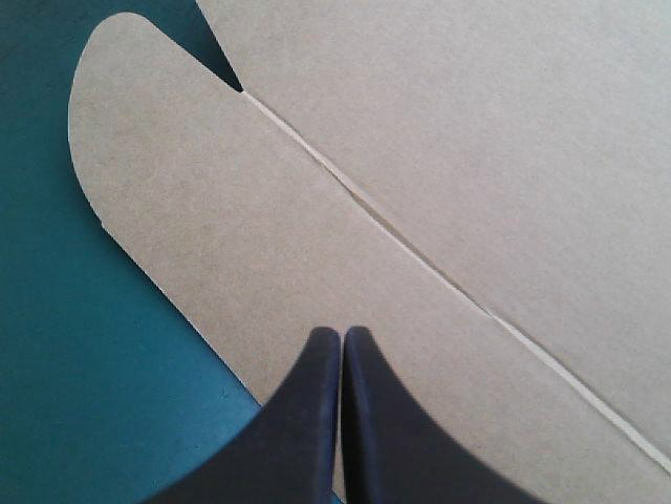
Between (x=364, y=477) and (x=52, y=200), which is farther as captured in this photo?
(x=52, y=200)

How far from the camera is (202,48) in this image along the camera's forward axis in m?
0.327

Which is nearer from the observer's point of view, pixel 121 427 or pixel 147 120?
pixel 121 427

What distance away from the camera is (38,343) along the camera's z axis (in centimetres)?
24.3

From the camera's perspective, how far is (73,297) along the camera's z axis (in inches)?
9.94

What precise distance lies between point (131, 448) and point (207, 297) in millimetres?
70

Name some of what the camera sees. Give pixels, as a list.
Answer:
- lid [472, 126]

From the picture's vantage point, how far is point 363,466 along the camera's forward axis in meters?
0.069

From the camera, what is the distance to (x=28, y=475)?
21.8 centimetres

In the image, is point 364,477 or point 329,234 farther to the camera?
point 329,234

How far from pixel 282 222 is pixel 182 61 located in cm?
11.8

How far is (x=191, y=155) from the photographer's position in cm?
27.6

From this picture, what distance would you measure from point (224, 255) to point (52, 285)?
85mm

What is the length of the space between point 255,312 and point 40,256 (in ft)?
0.378

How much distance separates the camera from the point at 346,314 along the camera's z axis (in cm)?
24.0

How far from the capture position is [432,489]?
6.2cm

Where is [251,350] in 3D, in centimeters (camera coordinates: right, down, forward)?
(-3.8, 5.6, 23.6)

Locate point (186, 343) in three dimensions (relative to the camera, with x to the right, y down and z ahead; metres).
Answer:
(-0.069, 0.054, 0.242)
